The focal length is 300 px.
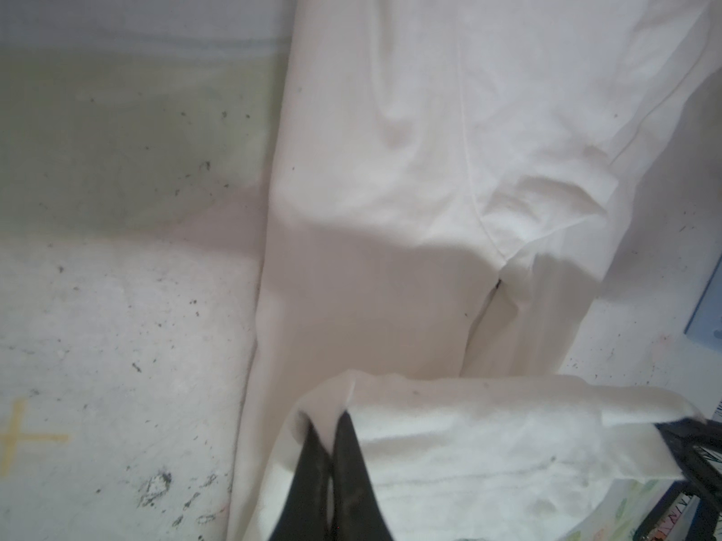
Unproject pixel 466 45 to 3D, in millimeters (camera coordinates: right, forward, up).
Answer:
(43, 129, 88)

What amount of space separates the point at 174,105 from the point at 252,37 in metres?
0.036

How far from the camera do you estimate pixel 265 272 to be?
129 mm

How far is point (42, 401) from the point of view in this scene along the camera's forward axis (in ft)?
0.342

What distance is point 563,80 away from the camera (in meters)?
0.158

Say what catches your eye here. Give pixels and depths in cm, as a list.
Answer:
- yellow cross (10, 438): 10.3 cm

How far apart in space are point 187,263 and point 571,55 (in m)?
0.199

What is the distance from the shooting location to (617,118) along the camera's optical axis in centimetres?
18.1

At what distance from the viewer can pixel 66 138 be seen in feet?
0.287

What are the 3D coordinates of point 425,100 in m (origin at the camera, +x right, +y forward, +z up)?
(0.026, 0.128, 0.066)

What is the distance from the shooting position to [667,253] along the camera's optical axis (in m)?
0.297

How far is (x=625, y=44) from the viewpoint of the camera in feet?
0.549

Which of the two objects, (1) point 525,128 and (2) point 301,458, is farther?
(1) point 525,128

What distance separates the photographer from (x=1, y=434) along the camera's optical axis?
0.331ft

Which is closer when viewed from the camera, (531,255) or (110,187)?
(110,187)

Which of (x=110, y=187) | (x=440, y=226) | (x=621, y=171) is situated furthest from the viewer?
(x=621, y=171)

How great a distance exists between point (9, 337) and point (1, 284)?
0.018m

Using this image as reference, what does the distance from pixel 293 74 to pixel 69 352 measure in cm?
12.9
